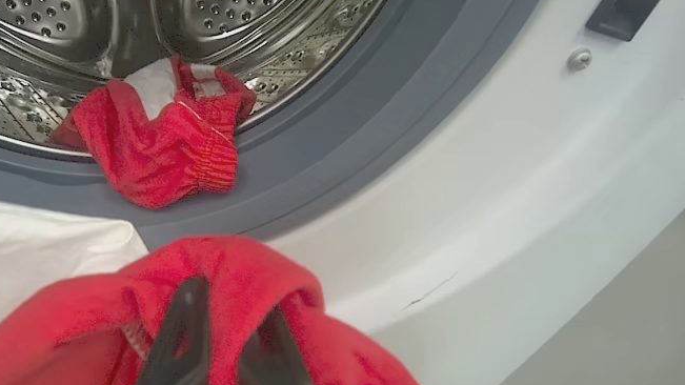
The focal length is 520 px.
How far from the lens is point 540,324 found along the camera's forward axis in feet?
1.11

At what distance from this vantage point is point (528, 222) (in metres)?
0.28

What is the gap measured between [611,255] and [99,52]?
19.15 inches

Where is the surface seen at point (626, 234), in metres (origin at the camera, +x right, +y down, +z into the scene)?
(0.143, 0.023, 0.299)

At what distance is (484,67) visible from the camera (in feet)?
0.75

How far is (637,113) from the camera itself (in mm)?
255

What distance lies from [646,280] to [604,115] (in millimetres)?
1047

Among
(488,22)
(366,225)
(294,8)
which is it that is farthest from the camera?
(294,8)

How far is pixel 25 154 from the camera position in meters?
0.26

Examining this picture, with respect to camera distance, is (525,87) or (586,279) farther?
(586,279)

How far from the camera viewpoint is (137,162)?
0.783ft

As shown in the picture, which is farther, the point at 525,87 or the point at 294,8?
the point at 294,8

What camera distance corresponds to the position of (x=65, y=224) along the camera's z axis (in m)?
0.19

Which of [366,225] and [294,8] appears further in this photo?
[294,8]

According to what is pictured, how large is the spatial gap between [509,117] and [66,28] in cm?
45.1

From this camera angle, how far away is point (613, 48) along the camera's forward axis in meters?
0.24

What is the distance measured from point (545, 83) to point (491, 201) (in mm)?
62

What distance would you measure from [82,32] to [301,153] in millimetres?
385

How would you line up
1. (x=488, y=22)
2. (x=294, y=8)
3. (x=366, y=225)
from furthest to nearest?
(x=294, y=8), (x=366, y=225), (x=488, y=22)

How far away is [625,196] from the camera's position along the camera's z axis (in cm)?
27.6

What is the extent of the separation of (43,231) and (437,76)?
0.566 ft

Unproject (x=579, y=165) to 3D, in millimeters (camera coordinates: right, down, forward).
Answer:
(107, -11, 268)

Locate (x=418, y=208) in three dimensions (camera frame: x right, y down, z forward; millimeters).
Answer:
(36, 9, 271)
